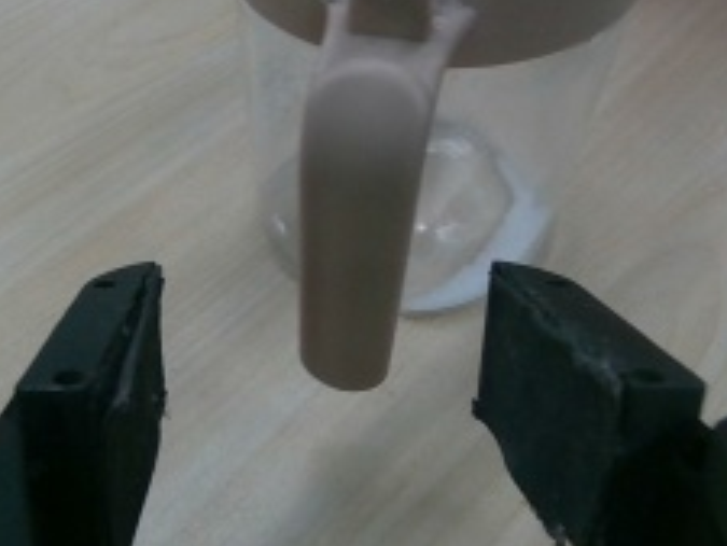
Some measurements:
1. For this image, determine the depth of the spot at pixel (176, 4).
about 26.3 cm
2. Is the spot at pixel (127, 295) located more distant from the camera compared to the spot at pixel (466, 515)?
nope
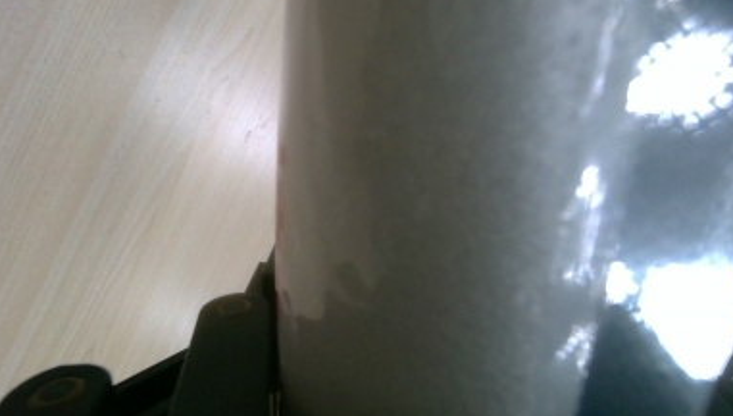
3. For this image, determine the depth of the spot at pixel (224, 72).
about 27.8 cm
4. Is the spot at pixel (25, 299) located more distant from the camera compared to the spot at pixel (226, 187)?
nope
